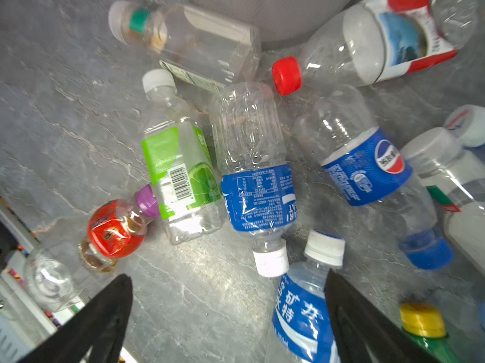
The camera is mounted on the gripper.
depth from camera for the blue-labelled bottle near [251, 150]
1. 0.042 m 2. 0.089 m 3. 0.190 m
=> 3
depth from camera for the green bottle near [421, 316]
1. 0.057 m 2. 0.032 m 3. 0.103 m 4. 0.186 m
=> 4
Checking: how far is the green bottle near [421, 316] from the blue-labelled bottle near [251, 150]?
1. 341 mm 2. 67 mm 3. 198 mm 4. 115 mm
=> 3
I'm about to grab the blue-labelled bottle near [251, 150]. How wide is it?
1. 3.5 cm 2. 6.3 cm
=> 2
